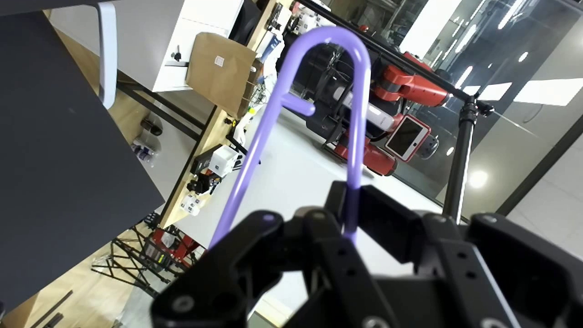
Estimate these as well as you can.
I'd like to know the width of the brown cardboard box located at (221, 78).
~28 cm
